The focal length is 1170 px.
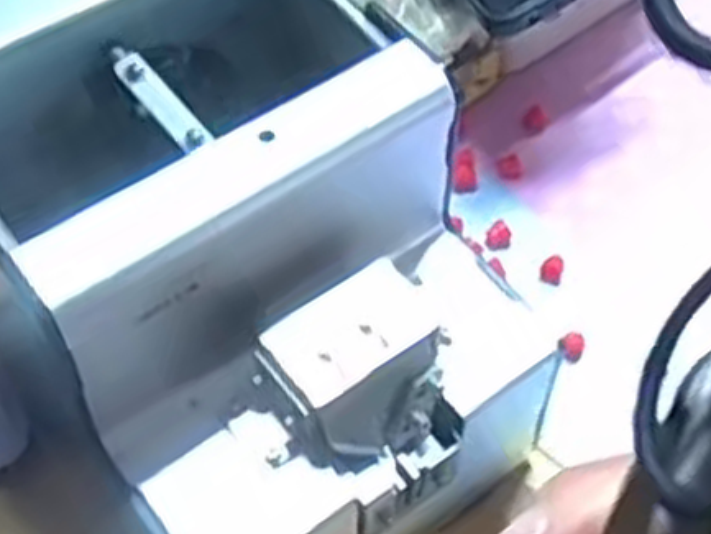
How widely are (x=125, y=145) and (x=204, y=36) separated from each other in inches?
1.65

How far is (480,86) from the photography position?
0.503 m

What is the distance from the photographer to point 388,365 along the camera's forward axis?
323 millimetres

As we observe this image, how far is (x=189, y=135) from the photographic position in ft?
1.069

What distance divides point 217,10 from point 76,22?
43mm

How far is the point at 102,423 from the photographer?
0.333m

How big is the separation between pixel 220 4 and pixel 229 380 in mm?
116

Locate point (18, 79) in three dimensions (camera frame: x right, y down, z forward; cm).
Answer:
(-9.6, -5.4, 34.0)

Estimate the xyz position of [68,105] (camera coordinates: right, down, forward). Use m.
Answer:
(-0.084, -0.047, 0.349)

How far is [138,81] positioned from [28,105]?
3.2 cm

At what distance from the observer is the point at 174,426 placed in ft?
1.094

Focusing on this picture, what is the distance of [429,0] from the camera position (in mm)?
470

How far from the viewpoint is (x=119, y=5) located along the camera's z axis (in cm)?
35.1

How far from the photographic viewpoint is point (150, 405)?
33.8 cm

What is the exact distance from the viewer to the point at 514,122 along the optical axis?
1.696 feet

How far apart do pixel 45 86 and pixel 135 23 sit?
0.109 feet

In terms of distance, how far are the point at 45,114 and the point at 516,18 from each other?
0.615 ft

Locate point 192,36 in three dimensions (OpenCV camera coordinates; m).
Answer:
(-0.050, -0.071, 0.363)
